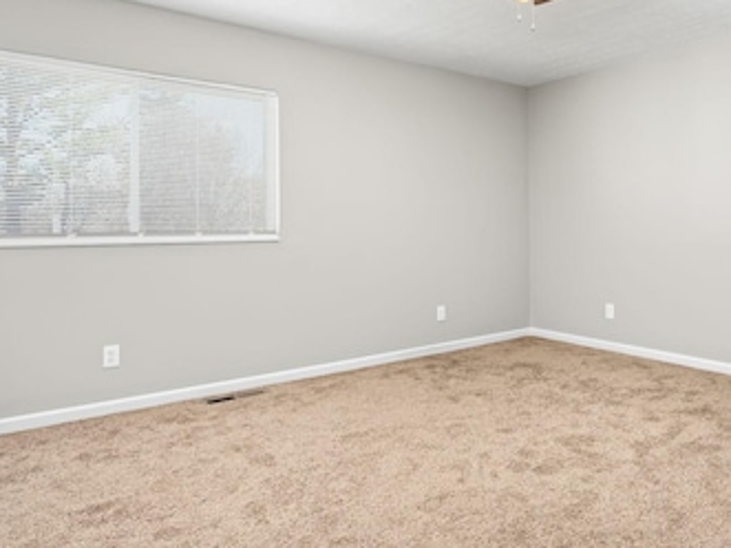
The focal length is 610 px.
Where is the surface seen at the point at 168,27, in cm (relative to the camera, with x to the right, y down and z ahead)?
(-117, -154, 403)

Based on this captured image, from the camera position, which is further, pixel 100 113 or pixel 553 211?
pixel 553 211

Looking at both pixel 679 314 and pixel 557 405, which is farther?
pixel 679 314

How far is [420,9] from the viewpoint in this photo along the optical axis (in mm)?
3701

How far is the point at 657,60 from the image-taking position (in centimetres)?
430

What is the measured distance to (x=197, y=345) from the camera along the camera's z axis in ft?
13.9

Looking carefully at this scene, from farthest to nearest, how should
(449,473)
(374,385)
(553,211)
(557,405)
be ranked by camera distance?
(553,211) → (374,385) → (557,405) → (449,473)

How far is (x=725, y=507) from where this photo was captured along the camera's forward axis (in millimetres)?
2184

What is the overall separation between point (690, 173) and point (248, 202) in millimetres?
3164

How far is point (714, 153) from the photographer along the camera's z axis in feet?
13.0

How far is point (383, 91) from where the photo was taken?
485 centimetres

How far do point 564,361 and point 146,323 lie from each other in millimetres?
2908

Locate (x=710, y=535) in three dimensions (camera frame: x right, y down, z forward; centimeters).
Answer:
(120, 91, 201)

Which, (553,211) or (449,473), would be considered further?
(553,211)

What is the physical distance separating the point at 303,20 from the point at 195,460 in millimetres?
2694

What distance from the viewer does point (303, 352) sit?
461 centimetres

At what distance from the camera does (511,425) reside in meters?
3.31

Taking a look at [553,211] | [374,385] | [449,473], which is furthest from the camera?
[553,211]

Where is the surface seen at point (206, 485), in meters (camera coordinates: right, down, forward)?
(-0.63, 0.88, 2.86)

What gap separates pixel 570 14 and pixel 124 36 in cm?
268

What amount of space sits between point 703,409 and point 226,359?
300 cm

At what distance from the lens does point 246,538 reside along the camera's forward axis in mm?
2356

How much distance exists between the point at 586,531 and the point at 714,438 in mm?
1213
